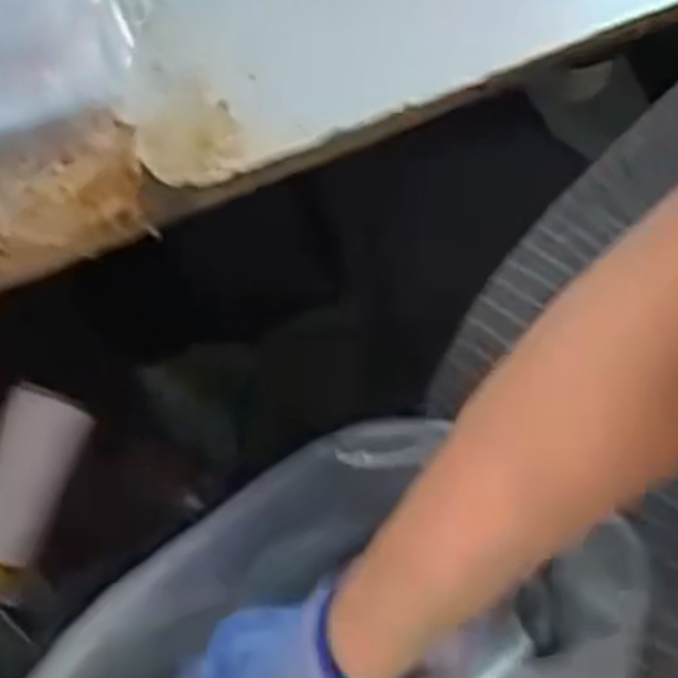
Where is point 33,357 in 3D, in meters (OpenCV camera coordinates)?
(-0.232, 0.014, 0.872)

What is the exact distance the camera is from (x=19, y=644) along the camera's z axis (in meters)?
0.522

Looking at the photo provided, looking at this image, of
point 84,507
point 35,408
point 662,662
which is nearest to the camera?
point 662,662

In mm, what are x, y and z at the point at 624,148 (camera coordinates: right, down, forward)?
(129, -86, 522)

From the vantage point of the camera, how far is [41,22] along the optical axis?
0.476m

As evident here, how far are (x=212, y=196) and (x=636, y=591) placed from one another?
23.4 centimetres

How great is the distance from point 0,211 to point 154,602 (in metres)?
0.175

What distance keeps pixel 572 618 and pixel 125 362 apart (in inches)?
18.66

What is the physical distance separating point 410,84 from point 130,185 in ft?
1.272

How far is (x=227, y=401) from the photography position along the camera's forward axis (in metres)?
0.899

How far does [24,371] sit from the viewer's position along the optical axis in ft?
2.887

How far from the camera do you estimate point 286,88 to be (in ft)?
2.551

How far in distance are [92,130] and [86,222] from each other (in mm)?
42

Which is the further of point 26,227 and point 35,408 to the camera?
point 35,408

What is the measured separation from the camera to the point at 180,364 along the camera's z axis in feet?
2.828

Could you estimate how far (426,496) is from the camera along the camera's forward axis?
0.375 m

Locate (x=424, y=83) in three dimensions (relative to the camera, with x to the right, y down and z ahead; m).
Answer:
(0.062, -0.186, 0.832)

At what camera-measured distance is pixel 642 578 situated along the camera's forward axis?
45.1cm

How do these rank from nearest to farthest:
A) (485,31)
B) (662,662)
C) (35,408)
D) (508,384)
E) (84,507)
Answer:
(508,384) → (662,662) → (35,408) → (84,507) → (485,31)

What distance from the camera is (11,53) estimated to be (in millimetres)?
479

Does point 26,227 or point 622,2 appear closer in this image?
point 26,227

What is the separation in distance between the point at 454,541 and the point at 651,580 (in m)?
0.119

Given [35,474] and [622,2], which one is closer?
[35,474]
